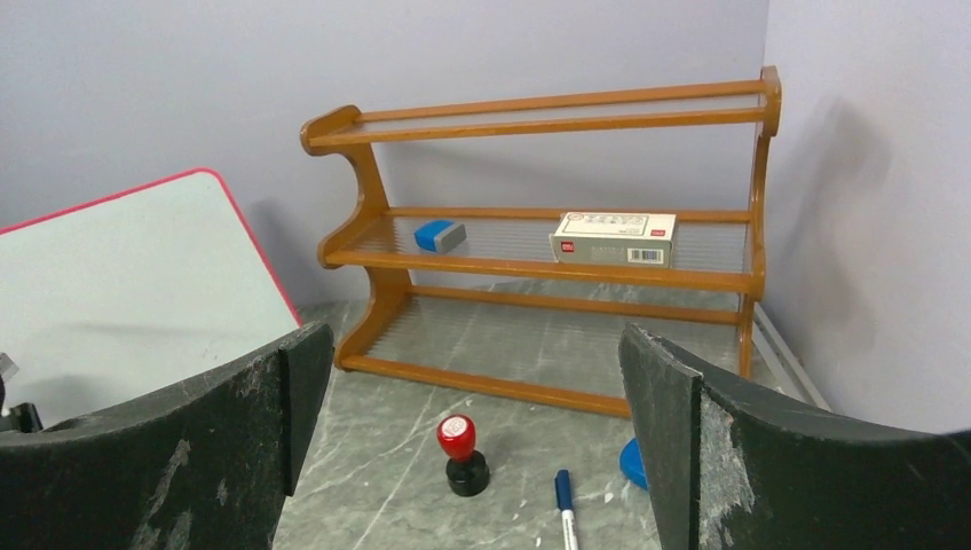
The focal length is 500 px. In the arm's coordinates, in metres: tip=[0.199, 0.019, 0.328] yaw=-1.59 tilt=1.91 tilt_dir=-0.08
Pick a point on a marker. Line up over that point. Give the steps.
Marker: pixel (565, 495)
Going straight down, the gripper lands: below the image
Error right in the image ~ 0.021 m
Error up in the image ~ 0.165 m
Image right, in the arm's axes = (cos(yaw), sin(yaw)) = (cos(-1.59), sin(-1.59)) = (-0.019, -1.000)
Image up, in the arm's axes = (-sin(yaw), cos(yaw)) = (1.000, -0.019)
Move = error right * image right + error up * image up = 0.021 * (-0.019, -1.000) + 0.165 * (1.000, -0.019) = (0.165, -0.024) m
New position = tip + move = (0.199, 0.019) + (0.165, -0.024) = (0.364, -0.005) m
Length of the move = sqrt(0.165**2 + (-0.024)**2) = 0.167 m
Lined up before the move (within 0.02 m)? 0.167 >= 0.02, so no
